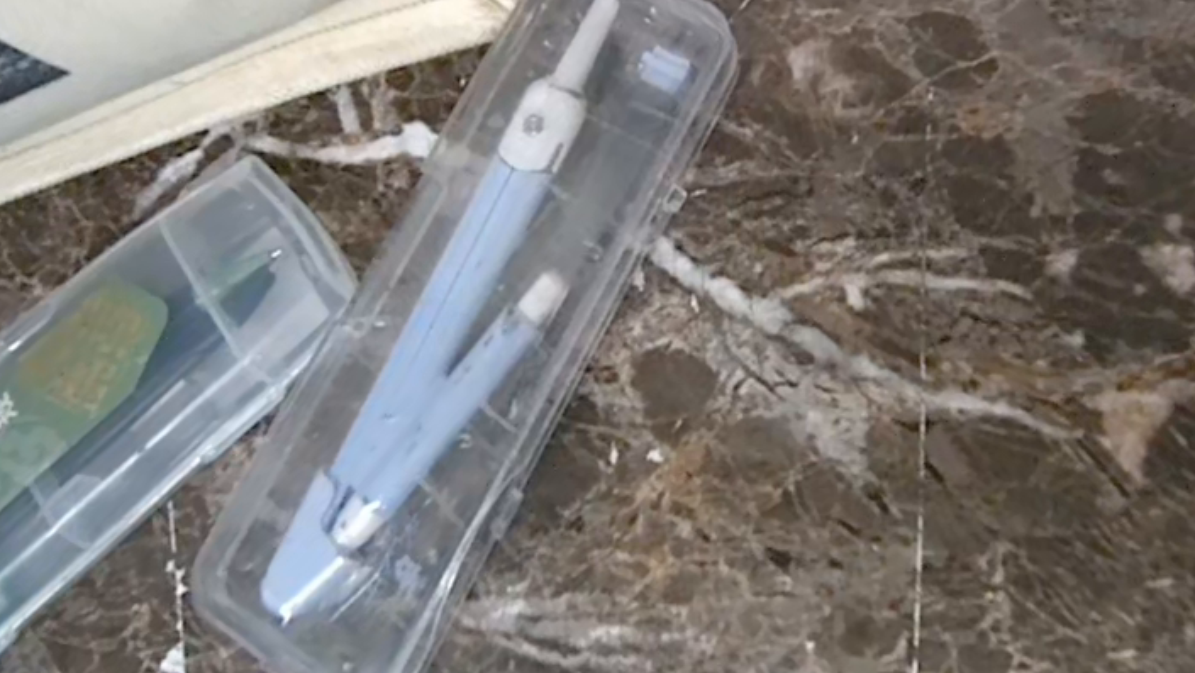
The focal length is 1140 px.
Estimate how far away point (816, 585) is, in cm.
20.6
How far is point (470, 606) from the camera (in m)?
0.215
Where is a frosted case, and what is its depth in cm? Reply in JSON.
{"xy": [375, 504], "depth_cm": 20.8}
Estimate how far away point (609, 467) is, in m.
0.219
